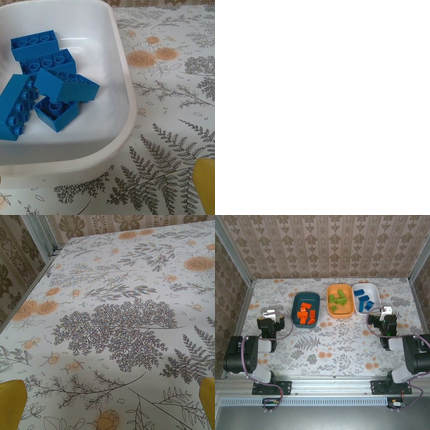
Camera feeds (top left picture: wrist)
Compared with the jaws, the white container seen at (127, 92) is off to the right.
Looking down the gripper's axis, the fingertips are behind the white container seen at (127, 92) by 6.4 centimeters.
